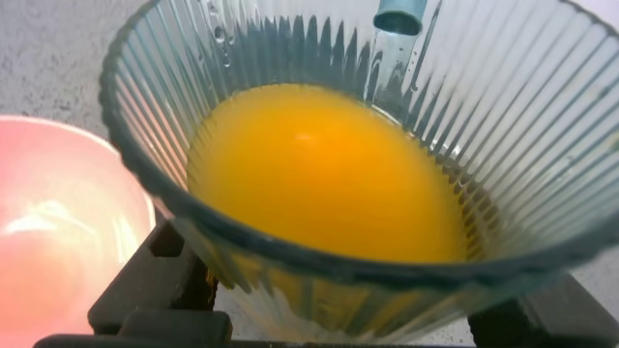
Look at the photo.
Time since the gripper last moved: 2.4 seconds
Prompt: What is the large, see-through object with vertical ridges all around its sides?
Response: It is a ribbed clear container, like a cup or bowl.

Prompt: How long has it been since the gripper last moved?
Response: It has been 2.4 seconds since the gripper last moved.

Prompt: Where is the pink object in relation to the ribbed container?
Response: Next to it, on the left

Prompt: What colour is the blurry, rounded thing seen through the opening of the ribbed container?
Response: It is orange-yellow.

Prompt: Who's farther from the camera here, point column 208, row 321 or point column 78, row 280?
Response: point column 78, row 280

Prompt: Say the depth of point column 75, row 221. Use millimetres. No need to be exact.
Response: 198

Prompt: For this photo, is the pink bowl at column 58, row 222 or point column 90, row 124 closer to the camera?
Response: pink bowl at column 58, row 222

